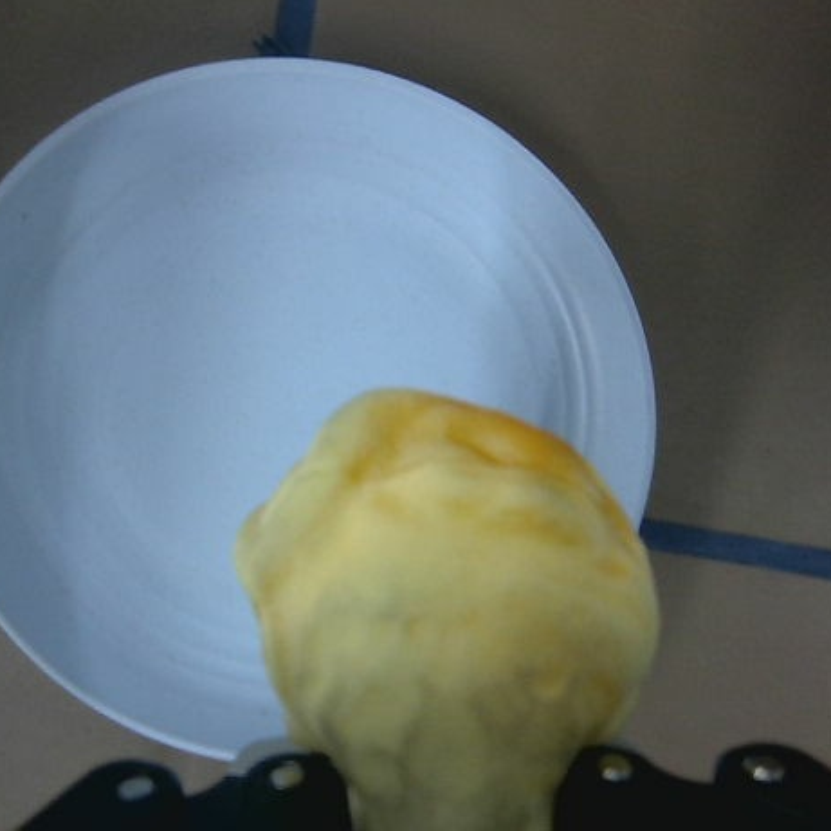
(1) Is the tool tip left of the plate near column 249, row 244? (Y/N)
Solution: N
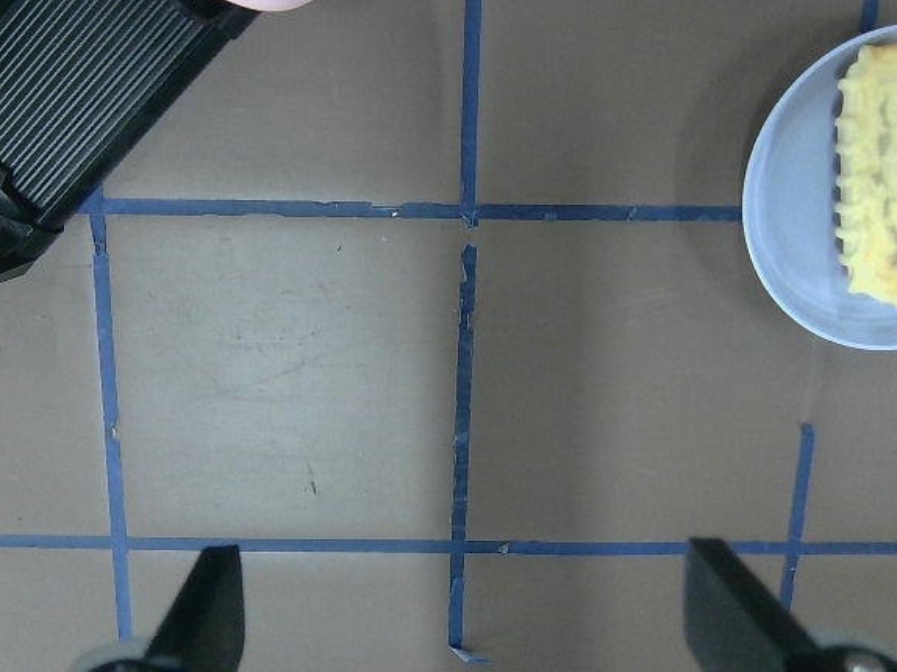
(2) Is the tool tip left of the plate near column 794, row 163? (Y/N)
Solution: Y
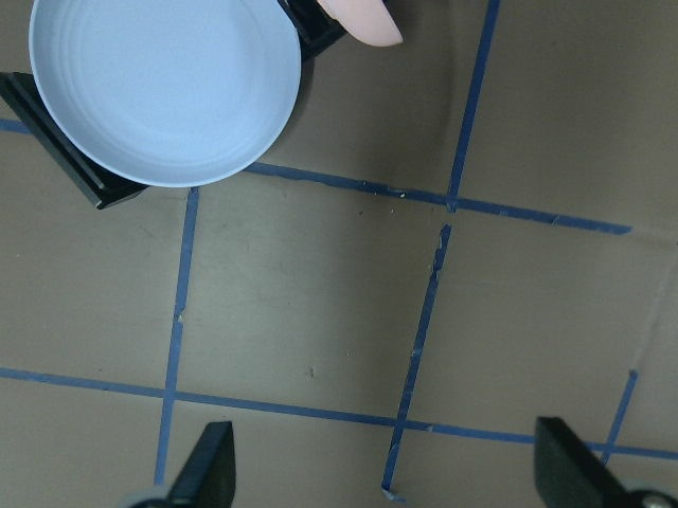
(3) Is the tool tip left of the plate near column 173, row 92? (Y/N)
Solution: N
